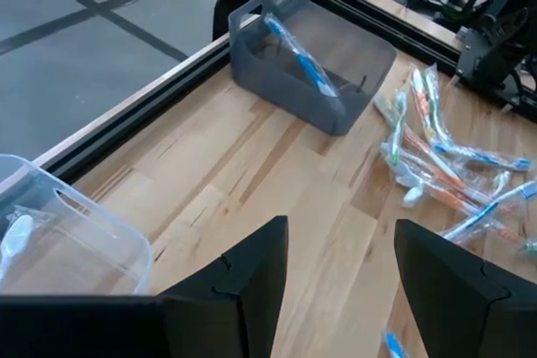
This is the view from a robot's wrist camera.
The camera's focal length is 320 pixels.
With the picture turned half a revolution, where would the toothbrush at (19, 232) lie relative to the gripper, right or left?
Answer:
right
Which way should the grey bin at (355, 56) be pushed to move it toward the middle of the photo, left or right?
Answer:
left
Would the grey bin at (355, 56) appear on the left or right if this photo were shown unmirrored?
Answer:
right
